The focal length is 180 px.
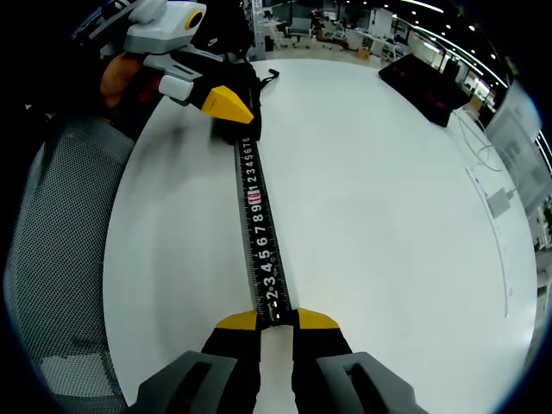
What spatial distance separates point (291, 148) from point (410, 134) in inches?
8.19

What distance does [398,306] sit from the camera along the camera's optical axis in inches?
4.74

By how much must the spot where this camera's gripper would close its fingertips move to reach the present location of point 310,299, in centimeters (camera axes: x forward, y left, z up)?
(0.3, -2.0, 0.1)

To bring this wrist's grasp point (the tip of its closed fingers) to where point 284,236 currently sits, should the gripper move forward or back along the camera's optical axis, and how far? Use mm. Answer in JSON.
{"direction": "forward", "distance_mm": 24}

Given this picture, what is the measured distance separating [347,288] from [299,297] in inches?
1.52

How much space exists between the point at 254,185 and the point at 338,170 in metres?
0.091

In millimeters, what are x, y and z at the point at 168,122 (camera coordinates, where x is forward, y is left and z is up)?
(237, 186, 167)

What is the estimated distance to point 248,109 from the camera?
0.154m

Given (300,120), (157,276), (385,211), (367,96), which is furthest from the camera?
(367,96)

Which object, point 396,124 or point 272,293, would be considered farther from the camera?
point 396,124

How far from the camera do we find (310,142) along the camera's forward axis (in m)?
0.194

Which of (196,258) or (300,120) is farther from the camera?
(300,120)

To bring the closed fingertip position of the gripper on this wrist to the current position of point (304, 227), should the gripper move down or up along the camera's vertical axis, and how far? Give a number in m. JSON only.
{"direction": "up", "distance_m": 0.056}

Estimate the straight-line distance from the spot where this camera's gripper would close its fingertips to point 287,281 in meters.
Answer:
0.018

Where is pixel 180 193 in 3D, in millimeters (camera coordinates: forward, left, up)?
(172, 102, 28)

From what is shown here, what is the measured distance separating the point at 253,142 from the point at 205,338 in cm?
18.7

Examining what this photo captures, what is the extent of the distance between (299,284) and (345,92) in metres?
0.323

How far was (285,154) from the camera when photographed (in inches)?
7.36

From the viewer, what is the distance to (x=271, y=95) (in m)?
0.246

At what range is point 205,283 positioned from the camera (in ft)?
0.441

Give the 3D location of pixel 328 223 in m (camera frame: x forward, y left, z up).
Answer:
(0.154, -0.043, -0.003)

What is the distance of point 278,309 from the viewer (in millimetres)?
106

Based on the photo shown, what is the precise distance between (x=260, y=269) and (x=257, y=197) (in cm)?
5.7

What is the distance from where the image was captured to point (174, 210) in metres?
0.163

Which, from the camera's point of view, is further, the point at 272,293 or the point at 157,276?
the point at 157,276

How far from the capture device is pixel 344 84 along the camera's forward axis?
0.272 meters

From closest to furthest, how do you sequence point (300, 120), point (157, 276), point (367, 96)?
point (157, 276), point (300, 120), point (367, 96)
